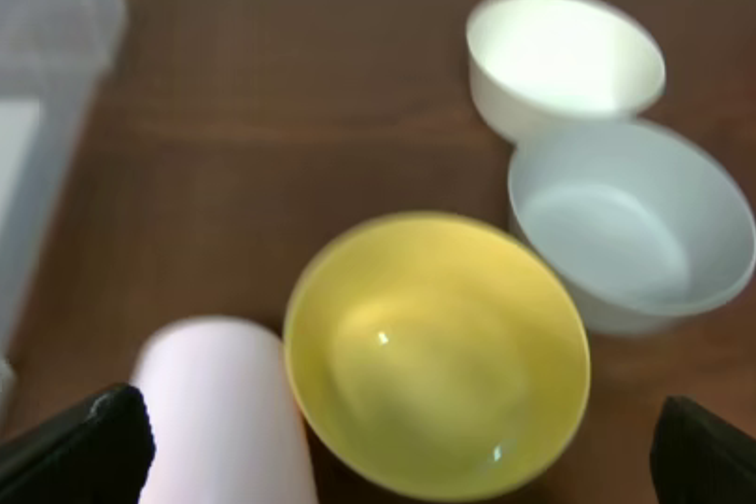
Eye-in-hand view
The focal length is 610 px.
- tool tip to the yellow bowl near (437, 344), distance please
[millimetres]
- About 189 millimetres from the yellow bowl near (437, 344).
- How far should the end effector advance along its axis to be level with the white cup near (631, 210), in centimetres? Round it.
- About 24 centimetres, forward only.
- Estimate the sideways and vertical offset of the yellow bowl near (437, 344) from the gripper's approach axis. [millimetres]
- Move the gripper 20 millimetres to the right and 98 millimetres down.
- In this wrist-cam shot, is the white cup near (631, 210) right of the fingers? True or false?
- true
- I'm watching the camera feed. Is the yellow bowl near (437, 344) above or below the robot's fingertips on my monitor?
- In the camera image, the yellow bowl near (437, 344) is above the robot's fingertips.
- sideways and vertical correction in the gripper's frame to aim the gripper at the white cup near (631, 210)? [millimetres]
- The alignment correction needed for the white cup near (631, 210) in the tool frame is 133 millimetres to the right and 65 millimetres down.
